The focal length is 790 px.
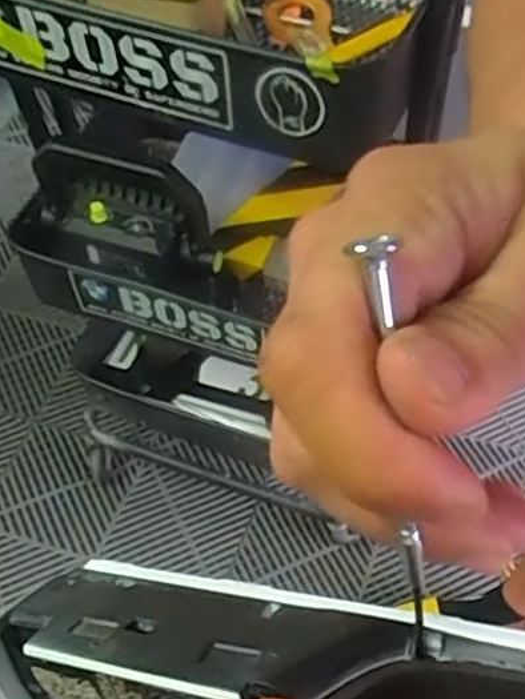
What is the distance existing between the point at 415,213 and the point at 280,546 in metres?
1.050

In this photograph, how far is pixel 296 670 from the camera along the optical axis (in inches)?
6.22

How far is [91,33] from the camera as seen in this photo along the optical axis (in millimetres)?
635

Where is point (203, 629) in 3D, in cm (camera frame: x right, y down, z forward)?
(-1.4, 6.4, 17.6)

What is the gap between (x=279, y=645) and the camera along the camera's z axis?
16.4 centimetres

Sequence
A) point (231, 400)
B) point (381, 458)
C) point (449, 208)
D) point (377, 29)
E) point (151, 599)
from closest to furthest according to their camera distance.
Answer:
point (381, 458), point (449, 208), point (151, 599), point (377, 29), point (231, 400)

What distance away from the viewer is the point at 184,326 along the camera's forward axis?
88.5cm

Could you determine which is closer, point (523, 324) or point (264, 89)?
point (523, 324)

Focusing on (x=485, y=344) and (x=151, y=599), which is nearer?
(x=485, y=344)

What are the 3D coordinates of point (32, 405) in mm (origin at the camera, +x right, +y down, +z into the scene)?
(-371, 97, 1333)

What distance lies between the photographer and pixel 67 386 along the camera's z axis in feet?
4.427

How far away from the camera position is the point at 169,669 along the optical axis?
0.162 m

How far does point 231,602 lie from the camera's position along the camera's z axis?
0.186m

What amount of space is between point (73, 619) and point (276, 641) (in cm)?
5.3

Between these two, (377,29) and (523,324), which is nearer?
(523,324)

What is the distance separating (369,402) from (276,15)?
65.6 centimetres

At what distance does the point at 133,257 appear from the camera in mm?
855

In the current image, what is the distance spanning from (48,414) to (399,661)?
1.220m

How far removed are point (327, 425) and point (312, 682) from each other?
0.060 meters

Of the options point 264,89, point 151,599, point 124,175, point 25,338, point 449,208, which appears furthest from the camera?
point 25,338

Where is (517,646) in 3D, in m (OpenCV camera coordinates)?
(0.054, 0.063, 0.156)

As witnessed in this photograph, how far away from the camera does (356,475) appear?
13.6 centimetres

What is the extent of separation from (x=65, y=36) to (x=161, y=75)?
0.259 feet
